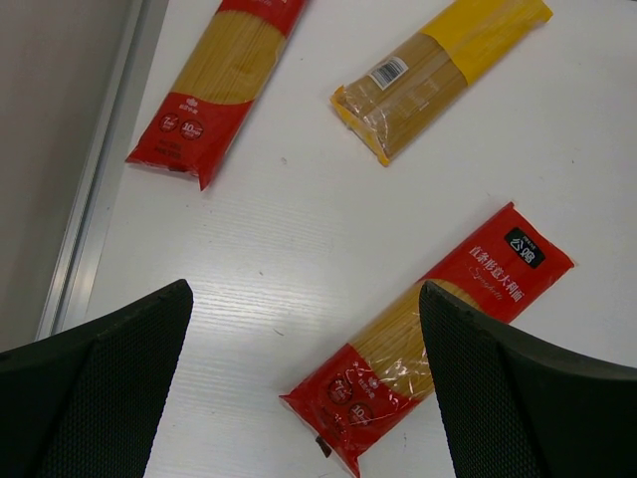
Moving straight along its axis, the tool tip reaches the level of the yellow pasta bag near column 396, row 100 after 274 millimeters.
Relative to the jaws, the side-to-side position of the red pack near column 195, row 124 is 110 millimeters left.
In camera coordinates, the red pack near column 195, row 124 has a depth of 360 millimeters.
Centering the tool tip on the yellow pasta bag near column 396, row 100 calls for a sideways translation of 81 millimeters right.
